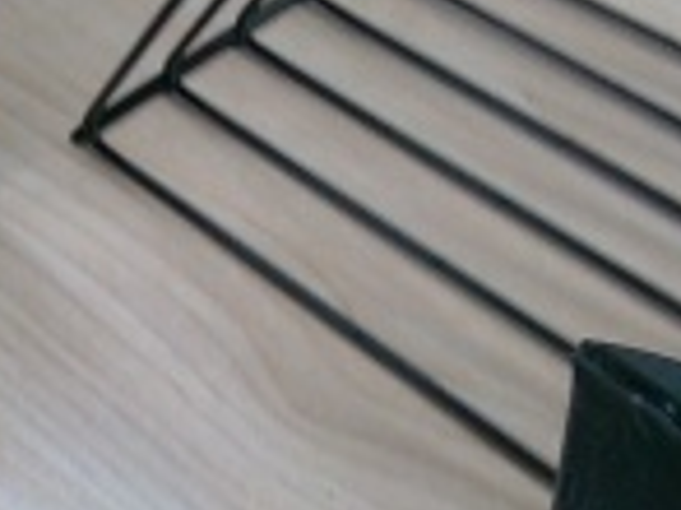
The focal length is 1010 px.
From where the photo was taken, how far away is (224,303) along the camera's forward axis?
0.246 metres

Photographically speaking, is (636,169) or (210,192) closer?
(210,192)

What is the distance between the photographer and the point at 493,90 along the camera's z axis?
314 mm

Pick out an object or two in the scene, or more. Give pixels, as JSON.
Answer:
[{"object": "black wire rack", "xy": [623, 81]}]

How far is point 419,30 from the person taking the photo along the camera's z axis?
1.071 ft

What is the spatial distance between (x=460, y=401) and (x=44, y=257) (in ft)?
0.345

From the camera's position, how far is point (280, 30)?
0.316m

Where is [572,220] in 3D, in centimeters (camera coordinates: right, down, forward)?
(5.8, -0.8, 28.4)

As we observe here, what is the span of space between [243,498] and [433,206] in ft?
0.334

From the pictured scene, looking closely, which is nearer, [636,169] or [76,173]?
[76,173]

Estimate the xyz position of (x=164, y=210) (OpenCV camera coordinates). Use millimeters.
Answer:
(-46, -12, 261)

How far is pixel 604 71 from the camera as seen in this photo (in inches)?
12.89

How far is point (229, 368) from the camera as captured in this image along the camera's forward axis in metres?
0.233

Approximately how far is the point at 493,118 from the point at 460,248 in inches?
2.06

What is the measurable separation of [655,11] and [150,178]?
0.179 m

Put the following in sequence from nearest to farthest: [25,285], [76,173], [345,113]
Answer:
[25,285], [76,173], [345,113]

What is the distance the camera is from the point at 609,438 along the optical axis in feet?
0.310

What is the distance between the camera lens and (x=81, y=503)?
0.203m
